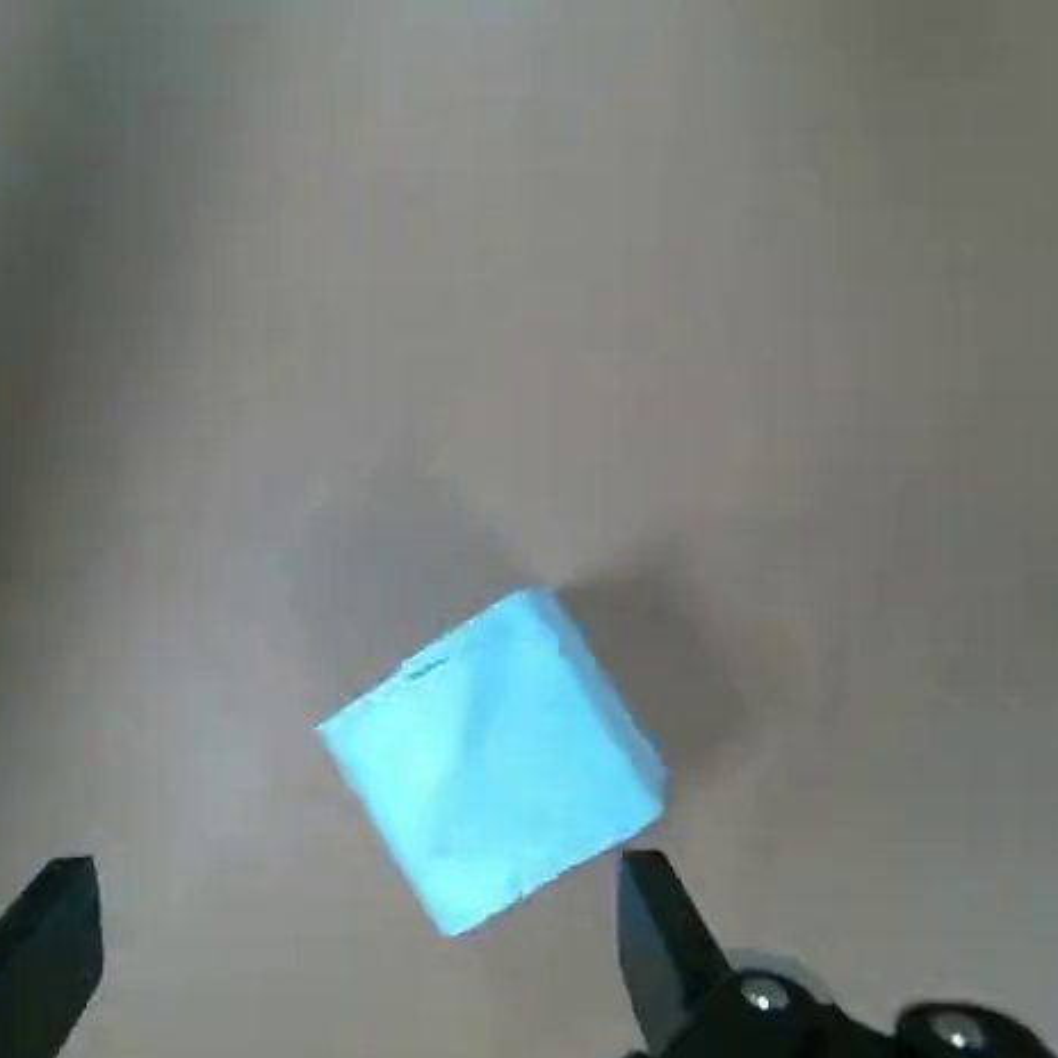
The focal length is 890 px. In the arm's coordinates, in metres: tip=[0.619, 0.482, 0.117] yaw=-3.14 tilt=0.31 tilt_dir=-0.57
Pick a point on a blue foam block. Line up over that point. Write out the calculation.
Blue foam block: pixel (498, 758)
Spot straight below the gripper: (440, 793)
Error right in the picture ~ 0.014 m
Error up in the picture ~ 0.009 m
Picture right, in the arm's axes = (cos(yaw), sin(yaw)) = (cos(-3.14), sin(-3.14)) = (-1.000, -0.002)
Picture up, in the arm's axes = (-sin(yaw), cos(yaw)) = (0.002, -1.000)
Move = error right * picture right + error up * picture up = 0.014 * (-1.000, -0.002) + 0.009 * (0.002, -1.000) = (-0.014, -0.009) m
Target = tip + move = (0.619, 0.482) + (-0.014, -0.009) = (0.605, 0.473) m
Distance to move = sqrt((-0.014)**2 + (-0.009)**2) = 0.017 m
Lined up to begin with (within 0.02 m)? 0.017 < 0.02, so yes
